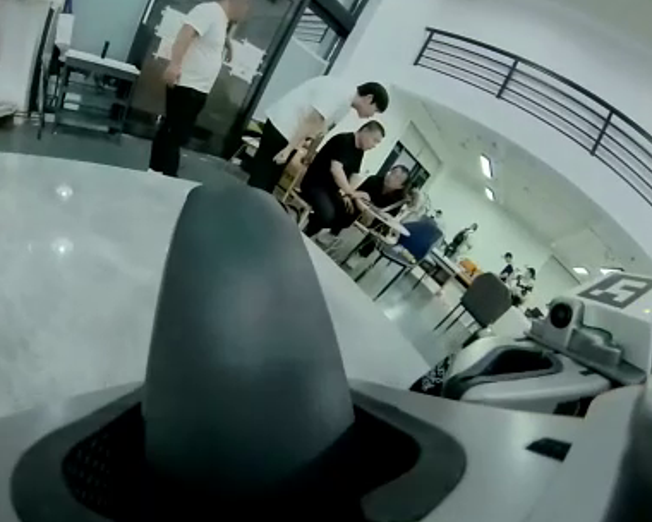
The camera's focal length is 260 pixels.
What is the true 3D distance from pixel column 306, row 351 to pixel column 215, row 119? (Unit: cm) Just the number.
348.1
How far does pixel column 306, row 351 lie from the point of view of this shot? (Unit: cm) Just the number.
8.7
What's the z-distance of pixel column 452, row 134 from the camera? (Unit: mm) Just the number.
4581
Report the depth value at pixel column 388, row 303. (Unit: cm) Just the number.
263.6
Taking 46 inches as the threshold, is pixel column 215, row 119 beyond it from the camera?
yes
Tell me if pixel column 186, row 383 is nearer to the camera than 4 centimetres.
no
